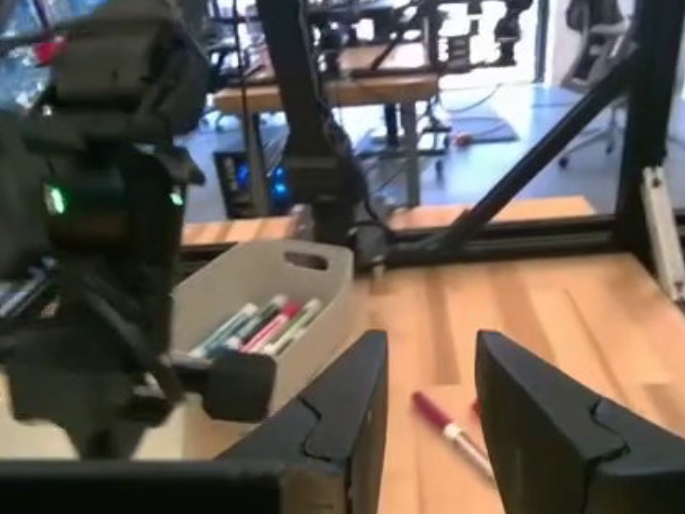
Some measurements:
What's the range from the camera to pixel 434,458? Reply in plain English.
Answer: Roughly 40 cm from the viewpoint.
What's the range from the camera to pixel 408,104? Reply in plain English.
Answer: Roughly 188 cm from the viewpoint.
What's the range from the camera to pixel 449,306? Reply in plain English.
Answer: Roughly 58 cm from the viewpoint.
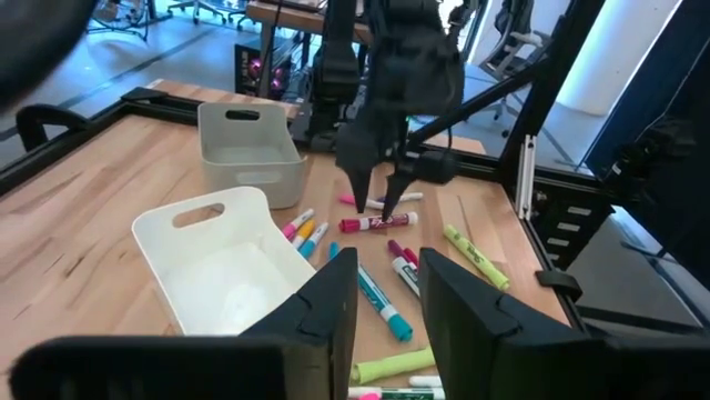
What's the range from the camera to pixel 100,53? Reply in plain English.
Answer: Roughly 308 cm from the viewpoint.
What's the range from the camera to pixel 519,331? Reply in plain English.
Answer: Roughly 6 cm from the viewpoint.
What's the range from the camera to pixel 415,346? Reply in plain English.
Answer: Roughly 38 cm from the viewpoint.
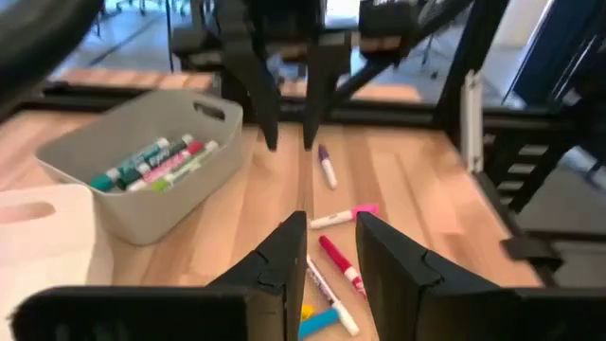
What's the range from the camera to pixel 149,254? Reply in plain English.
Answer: Roughly 32 cm from the viewpoint.
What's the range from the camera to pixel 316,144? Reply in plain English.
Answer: Roughly 49 cm from the viewpoint.
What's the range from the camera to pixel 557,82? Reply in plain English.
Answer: Roughly 216 cm from the viewpoint.
